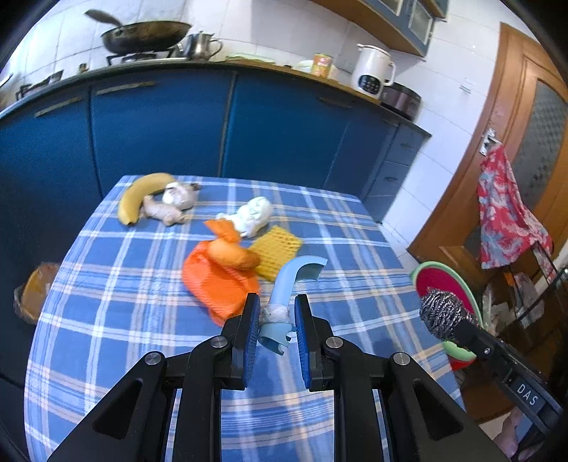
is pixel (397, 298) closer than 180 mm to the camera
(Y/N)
N
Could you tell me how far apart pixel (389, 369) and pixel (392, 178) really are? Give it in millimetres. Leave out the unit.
1395
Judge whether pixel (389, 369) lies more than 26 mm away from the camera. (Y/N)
Y
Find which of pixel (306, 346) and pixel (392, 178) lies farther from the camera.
pixel (392, 178)
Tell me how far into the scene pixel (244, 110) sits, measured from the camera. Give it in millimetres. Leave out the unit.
532
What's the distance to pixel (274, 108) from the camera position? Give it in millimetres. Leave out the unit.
568
